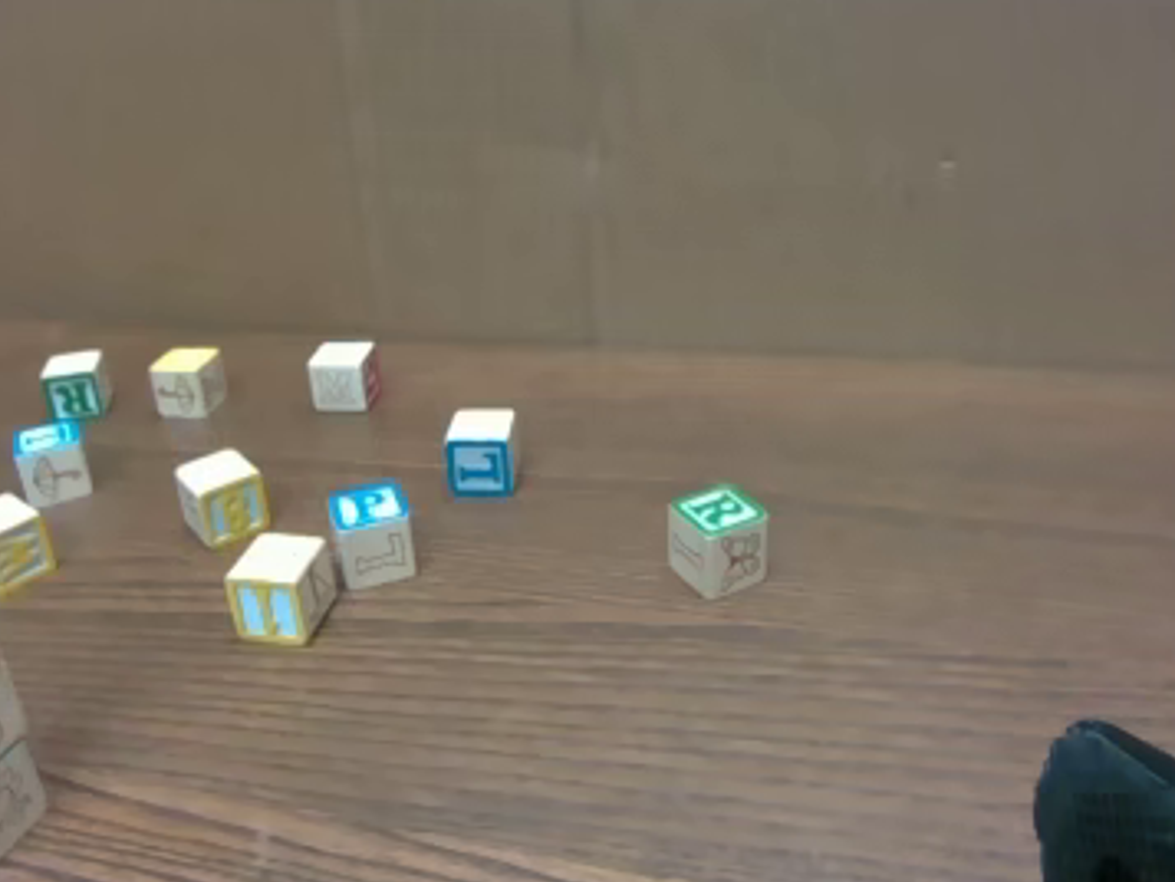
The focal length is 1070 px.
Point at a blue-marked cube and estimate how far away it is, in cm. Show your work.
Location: (485, 429)
Edges: (480, 409), (480, 495)
Span in pixels = 495 - 409 = 86 px
Physical span ≈ 4.0 cm
Distance = focal length * physical span / span in pixels = 1070 * 4.0 / 86 = 49.8 cm
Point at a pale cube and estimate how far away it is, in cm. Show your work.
Location: (281, 580)
Edges: (228, 589), (337, 589)
Span in pixels = 337 - 228 = 109 px
Physical span ≈ 4.2 cm
Distance = focal length * physical span / span in pixels = 1070 * 4.2 / 109 = 41.2 cm
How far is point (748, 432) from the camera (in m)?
0.54
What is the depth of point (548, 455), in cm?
53.1
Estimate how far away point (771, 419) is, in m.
0.55
